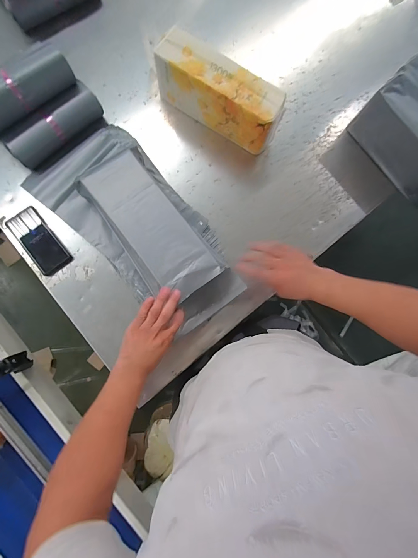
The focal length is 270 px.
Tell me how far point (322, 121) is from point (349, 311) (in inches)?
22.92

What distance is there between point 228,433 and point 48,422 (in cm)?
73.5

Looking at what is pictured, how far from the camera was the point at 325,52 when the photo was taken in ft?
2.602

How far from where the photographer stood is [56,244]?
65.4cm

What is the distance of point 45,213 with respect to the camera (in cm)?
66.4

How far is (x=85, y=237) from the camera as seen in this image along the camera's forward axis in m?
0.659

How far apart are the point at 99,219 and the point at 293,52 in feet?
2.417

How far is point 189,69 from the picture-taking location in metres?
0.606

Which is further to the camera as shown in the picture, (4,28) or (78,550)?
(4,28)

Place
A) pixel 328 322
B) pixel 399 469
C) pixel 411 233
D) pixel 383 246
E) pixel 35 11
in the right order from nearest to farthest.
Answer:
pixel 399 469 < pixel 35 11 < pixel 411 233 < pixel 383 246 < pixel 328 322

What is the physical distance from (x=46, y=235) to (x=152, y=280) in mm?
307

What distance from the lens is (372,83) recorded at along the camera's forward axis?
775 millimetres

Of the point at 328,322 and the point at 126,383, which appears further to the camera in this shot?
the point at 328,322

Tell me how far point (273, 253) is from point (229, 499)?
420 mm

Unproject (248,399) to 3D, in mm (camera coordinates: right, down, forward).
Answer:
(45, 137, 306)

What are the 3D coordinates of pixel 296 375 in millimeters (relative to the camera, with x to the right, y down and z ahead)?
(99, 109, 306)

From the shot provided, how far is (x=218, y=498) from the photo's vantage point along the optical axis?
0.223 metres

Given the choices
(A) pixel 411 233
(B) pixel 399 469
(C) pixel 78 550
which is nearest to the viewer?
(B) pixel 399 469

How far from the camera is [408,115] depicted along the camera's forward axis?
0.623 metres

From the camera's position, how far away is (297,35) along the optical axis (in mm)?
798

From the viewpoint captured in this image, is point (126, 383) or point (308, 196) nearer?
point (126, 383)

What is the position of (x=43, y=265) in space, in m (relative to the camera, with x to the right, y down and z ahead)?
(-0.396, -0.032, 0.645)

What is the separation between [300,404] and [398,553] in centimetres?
12.1
